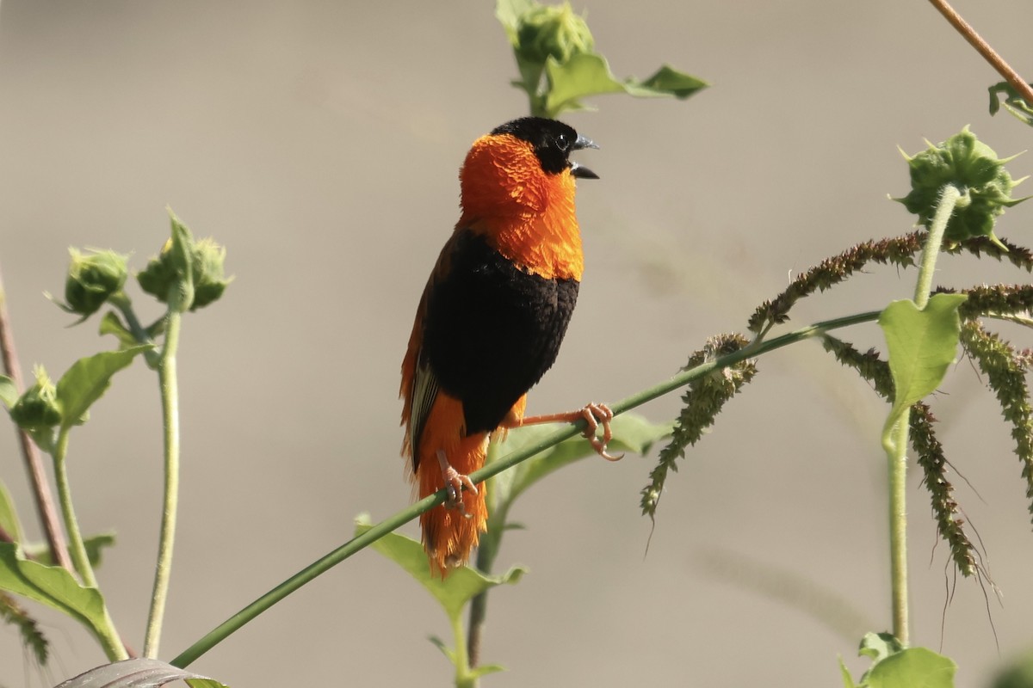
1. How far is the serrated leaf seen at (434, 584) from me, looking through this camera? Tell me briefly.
Roughly 0.361m.
